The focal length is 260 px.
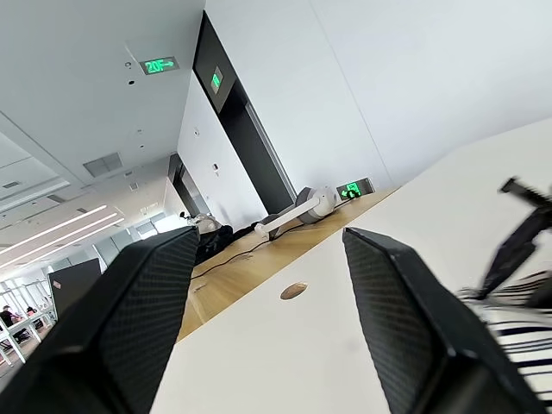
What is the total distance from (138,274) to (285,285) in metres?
0.430

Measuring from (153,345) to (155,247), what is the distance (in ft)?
0.086

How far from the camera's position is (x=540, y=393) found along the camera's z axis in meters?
0.146

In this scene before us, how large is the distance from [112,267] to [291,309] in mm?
341

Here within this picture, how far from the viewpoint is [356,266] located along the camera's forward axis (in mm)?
89

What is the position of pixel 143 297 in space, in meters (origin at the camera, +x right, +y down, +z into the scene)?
(-0.033, 0.019, 0.066)

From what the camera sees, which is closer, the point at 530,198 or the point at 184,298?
the point at 184,298

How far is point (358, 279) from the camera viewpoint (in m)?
0.089

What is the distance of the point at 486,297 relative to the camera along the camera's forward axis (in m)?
0.214

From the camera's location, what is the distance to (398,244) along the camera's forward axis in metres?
0.074

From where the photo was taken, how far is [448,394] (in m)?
0.050

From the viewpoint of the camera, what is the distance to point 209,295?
676 mm

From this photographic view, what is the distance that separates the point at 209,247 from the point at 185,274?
4.107ft

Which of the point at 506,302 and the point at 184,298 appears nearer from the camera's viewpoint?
the point at 184,298

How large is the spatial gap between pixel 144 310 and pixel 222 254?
1102 mm

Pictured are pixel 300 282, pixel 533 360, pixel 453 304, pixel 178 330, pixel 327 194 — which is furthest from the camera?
pixel 327 194

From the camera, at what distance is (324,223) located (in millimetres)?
763

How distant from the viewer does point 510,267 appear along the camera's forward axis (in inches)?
7.73

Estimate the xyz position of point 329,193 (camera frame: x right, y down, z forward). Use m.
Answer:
(0.162, -0.082, 0.789)

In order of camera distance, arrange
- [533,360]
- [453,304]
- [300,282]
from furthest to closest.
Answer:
[300,282] → [533,360] → [453,304]

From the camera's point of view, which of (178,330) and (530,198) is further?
(530,198)

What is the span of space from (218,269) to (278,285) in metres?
0.441

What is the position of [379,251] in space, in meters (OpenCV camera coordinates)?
(0.029, 0.009, 0.072)
